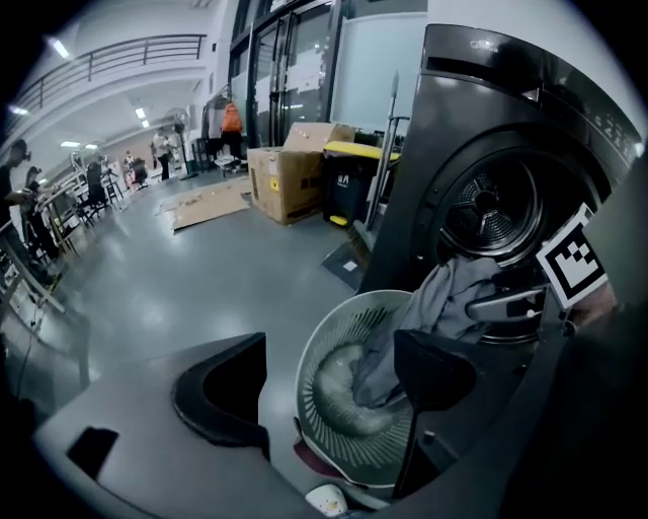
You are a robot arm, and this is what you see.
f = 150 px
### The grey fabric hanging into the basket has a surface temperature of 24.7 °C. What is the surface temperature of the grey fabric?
The grey fabric's surface temperature is 24.7 °C.

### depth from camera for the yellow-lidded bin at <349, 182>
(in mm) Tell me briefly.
845 millimeters, roughly.

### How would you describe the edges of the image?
Dark, with a curved fisheye look.

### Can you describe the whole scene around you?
A dark front-loading machine with an open round drum stands on the right, and grey fabric hangs from near its opening into a pale, slotted basket below. Behind it are cardboard boxes, a black bin with a yellow lid and glass doors. On the left, a wide grey floor stretches towards several people and equipment under a curved balcony with railings.

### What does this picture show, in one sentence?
It shows a gripper's view of grey fabric draped between a dark front-loading machine and a light-coloured basket in a large indoor space.

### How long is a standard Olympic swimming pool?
A standard Olympic swimming pool is 50 metres long.

